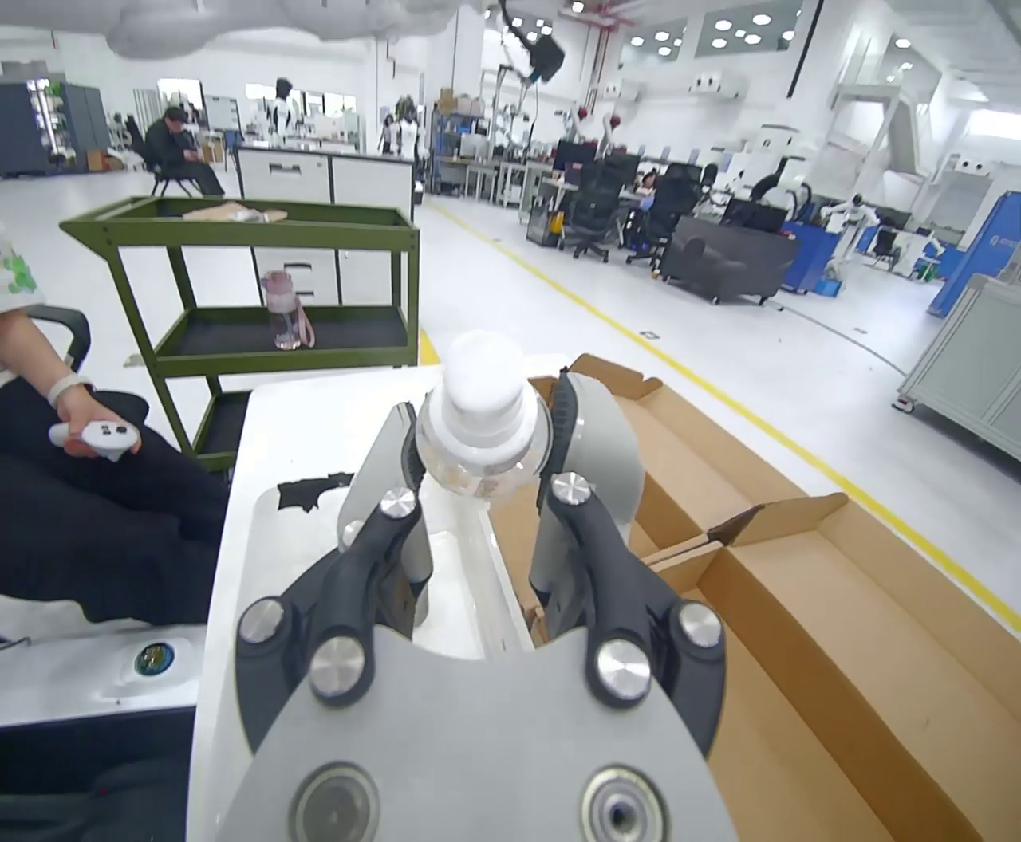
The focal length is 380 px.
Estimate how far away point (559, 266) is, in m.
3.689
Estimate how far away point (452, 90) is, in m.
5.356
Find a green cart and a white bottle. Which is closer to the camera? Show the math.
Green cart: pixel (207, 343), depth ~ 100.3 cm
White bottle: pixel (463, 454), depth ~ 9.7 cm
Depths: 9.7 < 100.3
Closer to the camera: white bottle
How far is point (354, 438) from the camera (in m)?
0.546
